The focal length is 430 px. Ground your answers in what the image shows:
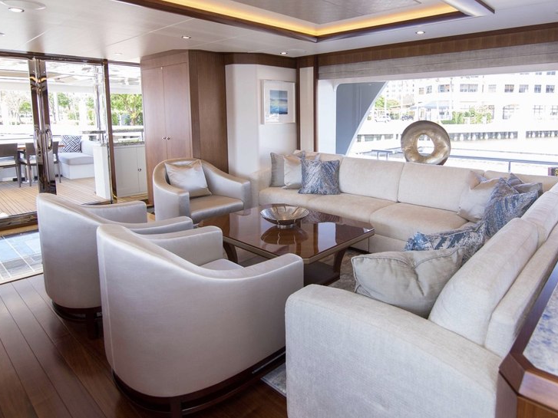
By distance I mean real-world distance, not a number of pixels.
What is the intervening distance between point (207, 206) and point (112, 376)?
2.46m

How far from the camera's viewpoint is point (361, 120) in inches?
301

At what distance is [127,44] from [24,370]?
366 centimetres

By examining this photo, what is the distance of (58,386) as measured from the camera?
7.74 feet

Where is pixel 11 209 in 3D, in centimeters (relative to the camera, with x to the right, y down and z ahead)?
(-358, 1, 617)

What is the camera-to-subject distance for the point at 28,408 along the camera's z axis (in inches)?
86.5

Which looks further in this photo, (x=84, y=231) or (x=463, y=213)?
(x=463, y=213)

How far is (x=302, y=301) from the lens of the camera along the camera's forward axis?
1.70 meters

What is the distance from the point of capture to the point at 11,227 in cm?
562

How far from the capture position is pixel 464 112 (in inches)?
262

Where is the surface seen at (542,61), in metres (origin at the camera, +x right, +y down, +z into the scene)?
(2.38, -1.34, 3.67)

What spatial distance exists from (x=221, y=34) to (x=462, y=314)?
374 cm

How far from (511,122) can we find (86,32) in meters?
6.00

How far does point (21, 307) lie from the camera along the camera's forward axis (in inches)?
131

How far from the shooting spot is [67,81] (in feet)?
20.9

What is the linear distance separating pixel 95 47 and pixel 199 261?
3.73 m

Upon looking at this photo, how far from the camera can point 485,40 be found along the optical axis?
3.99 metres

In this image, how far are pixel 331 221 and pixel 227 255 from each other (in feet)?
3.19

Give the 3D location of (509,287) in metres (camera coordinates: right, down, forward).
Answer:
(0.80, 0.28, 1.43)

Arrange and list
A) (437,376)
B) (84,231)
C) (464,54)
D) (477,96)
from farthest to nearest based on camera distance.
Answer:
1. (477,96)
2. (464,54)
3. (84,231)
4. (437,376)

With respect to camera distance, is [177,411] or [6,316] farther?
[6,316]

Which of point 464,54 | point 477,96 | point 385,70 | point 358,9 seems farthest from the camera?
point 477,96

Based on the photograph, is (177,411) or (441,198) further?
(441,198)
